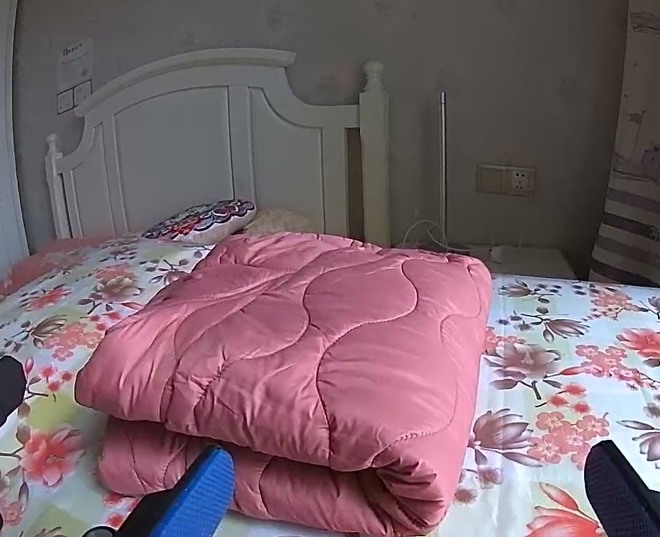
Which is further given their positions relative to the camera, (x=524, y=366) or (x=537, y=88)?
(x=537, y=88)

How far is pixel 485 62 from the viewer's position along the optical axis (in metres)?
1.100

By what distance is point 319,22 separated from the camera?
1.222m

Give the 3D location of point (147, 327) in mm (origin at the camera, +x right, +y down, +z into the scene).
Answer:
(-114, 32, 251)

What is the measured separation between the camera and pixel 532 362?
368 mm

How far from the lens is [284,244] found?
36.6 centimetres

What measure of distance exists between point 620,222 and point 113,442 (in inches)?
40.60

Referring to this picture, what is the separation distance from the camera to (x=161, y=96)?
1450mm

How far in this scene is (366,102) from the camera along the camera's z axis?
1202mm

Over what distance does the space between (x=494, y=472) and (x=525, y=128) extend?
1.118 meters

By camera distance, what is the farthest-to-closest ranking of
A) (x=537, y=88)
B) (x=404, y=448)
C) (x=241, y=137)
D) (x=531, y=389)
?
(x=241, y=137), (x=537, y=88), (x=531, y=389), (x=404, y=448)

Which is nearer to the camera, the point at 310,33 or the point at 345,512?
the point at 345,512

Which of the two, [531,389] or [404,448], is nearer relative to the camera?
[404,448]

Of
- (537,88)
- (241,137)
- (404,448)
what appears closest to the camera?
(404,448)

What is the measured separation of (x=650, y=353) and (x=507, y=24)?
1070mm

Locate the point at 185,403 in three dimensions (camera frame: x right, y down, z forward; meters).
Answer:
(-0.080, 0.069, 0.218)

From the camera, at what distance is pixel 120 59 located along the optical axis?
152.4 cm

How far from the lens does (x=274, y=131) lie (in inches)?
52.85

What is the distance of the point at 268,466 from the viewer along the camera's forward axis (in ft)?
0.750

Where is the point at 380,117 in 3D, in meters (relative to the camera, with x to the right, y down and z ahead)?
(0.132, -0.442, 1.211)

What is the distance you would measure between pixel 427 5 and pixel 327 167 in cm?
58.9

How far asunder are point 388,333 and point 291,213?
119.2cm

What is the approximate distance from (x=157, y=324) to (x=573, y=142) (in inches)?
47.78
